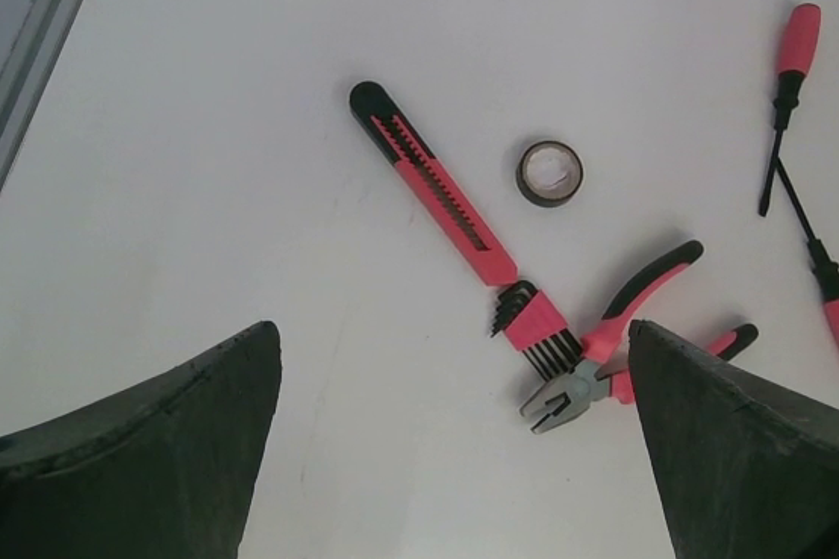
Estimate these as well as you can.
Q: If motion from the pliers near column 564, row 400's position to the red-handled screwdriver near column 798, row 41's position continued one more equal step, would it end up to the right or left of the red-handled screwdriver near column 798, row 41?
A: right
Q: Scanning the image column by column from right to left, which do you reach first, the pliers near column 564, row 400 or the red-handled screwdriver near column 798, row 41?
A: the red-handled screwdriver
